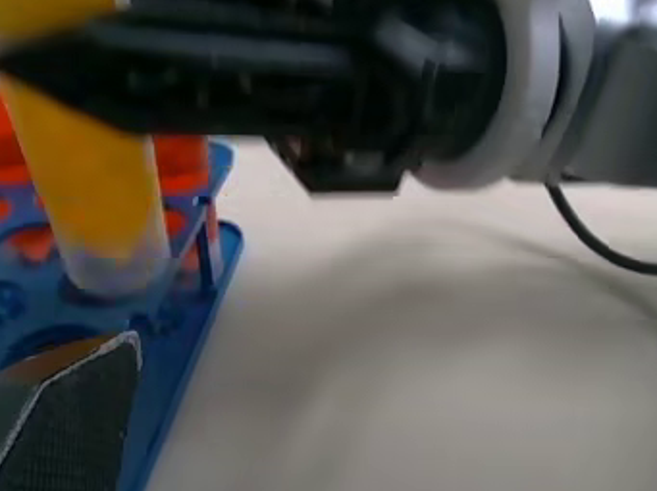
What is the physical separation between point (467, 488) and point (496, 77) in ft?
0.37

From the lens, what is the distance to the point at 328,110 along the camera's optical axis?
0.564 ft

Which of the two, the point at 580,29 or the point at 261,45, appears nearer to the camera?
the point at 261,45

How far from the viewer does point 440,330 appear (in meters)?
0.27

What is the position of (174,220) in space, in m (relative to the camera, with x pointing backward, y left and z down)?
(-0.253, 0.051, -0.008)

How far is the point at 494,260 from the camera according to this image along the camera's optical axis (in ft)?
1.01

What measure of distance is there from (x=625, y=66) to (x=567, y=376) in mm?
102

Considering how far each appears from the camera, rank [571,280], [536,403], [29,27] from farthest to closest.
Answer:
[571,280]
[536,403]
[29,27]

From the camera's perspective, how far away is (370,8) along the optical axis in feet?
0.57

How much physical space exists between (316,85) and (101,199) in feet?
0.22

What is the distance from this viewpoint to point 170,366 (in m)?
0.24

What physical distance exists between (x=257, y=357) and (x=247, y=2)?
0.383 feet

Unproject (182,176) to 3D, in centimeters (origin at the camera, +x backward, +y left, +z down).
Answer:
(-26.8, 5.1, -2.4)

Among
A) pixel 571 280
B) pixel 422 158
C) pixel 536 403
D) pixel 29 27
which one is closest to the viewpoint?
pixel 29 27

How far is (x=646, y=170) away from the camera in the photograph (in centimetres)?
23.1

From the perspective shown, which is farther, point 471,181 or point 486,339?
point 486,339

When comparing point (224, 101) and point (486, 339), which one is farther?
point (486, 339)

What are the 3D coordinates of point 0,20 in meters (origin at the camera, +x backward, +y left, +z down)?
(-0.157, 0.067, -0.046)

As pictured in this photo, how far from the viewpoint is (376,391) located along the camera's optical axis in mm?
243

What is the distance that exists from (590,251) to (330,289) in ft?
0.37

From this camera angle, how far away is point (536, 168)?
8.76 inches

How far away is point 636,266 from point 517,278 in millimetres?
48

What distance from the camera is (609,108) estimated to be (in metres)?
0.22
